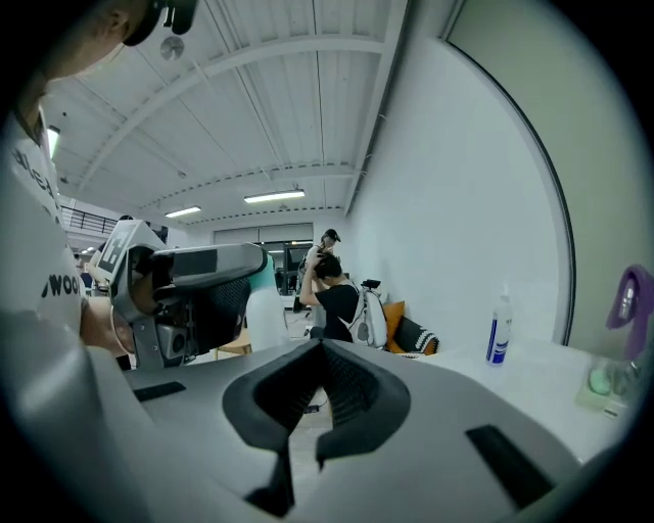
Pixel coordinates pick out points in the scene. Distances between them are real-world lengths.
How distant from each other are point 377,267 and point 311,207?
9.247ft

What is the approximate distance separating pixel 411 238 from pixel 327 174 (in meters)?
1.902

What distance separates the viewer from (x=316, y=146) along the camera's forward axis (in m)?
1.918

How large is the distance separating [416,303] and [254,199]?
2.953 m

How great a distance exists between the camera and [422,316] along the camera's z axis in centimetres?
94.7

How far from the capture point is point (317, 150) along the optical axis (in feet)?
6.559

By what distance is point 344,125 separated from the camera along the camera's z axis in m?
1.541

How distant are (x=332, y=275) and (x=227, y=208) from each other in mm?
3972

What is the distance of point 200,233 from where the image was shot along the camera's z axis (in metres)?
4.205

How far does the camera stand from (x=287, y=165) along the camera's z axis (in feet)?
7.577

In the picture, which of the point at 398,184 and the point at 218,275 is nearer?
the point at 218,275

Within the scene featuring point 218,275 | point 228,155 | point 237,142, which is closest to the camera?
point 218,275

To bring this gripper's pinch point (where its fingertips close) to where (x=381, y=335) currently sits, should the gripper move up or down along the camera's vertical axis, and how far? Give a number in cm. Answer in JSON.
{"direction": "down", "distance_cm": 43.4}

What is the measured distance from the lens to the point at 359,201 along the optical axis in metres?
2.881

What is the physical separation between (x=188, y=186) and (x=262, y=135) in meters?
2.086

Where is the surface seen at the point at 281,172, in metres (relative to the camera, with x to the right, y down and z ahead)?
(-0.735, -1.562, 2.369)

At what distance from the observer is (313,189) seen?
122.89 inches

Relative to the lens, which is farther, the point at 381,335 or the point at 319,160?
the point at 319,160

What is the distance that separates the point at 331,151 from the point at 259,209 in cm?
270.7

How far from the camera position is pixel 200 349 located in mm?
129

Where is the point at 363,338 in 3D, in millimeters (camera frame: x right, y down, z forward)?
(264, 515, 972)

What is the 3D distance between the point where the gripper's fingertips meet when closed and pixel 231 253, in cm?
9.2

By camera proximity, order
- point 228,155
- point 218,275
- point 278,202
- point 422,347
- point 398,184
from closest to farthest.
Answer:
point 218,275 → point 422,347 → point 398,184 → point 228,155 → point 278,202

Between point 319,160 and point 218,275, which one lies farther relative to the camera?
point 319,160

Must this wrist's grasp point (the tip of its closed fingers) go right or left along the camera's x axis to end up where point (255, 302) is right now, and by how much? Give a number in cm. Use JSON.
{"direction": "left", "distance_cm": 5.1}

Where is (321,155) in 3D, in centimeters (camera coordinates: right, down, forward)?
(-4.8, -167.7, 212.1)

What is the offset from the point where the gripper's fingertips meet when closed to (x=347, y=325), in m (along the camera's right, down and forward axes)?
(0.172, 0.386, 0.929)
